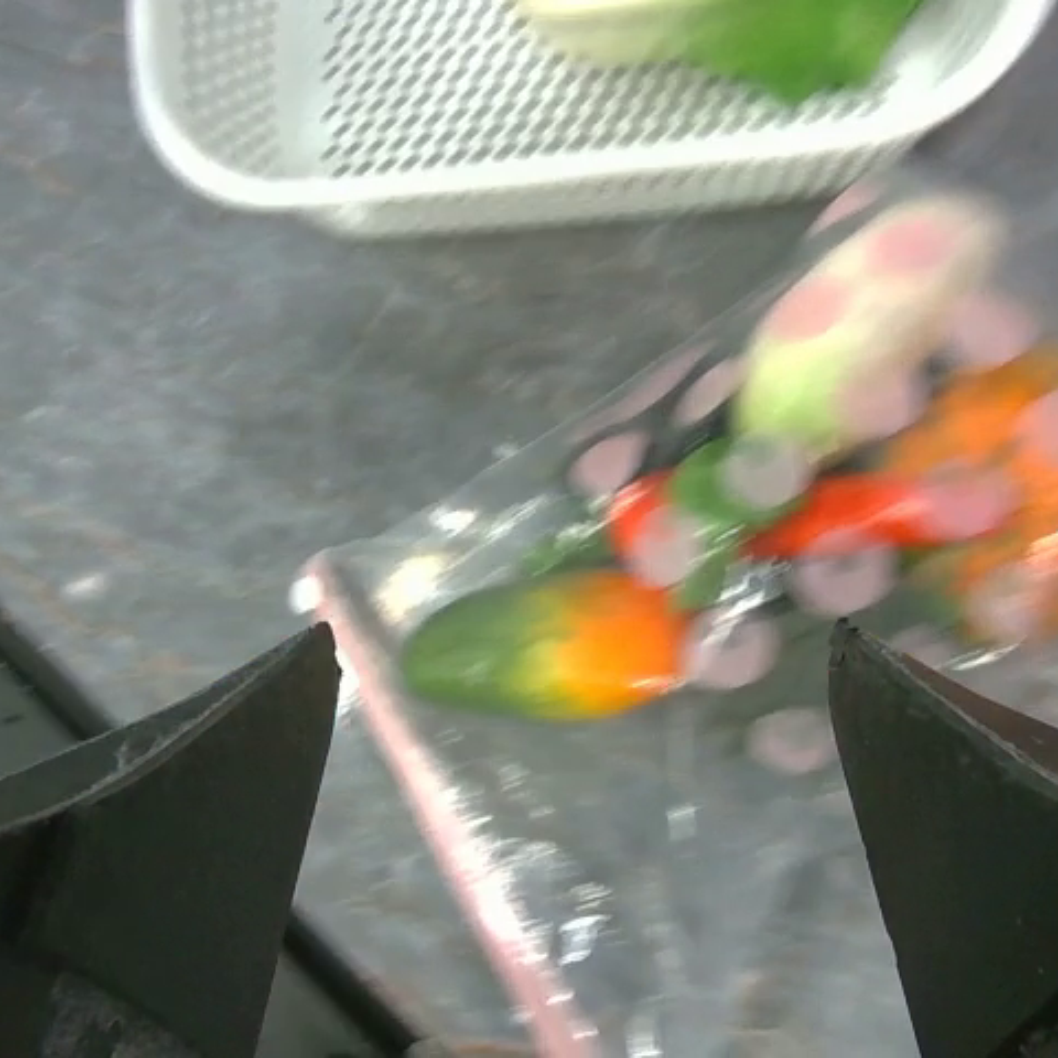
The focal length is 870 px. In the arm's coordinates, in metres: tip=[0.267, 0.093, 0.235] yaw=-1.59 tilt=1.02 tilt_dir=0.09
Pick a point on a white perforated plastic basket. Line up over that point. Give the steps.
White perforated plastic basket: at (364, 115)
Spot straight below the gripper: (671, 652)
Offset right in the image ≈ -0.150 m
Offset up in the image ≈ 0.262 m
Image right, in the arm's axes = (cos(yaw), sin(yaw)) = (cos(-1.59), sin(-1.59)) = (-0.019, -1.000)
Image up, in the arm's axes = (-sin(yaw), cos(yaw)) = (1.000, -0.019)
Move = offset right × image right + offset up × image up = -0.150 × (-0.019, -1.000) + 0.262 × (1.000, -0.019) = (0.265, 0.145) m
Goal = tip + move = (0.267, 0.093) + (0.265, 0.145) = (0.532, 0.238) m
Distance to move = √(0.265² + 0.145²) = 0.302 m
Lined up before the move (within 0.02 m)? 0.302 ≥ 0.02, so no
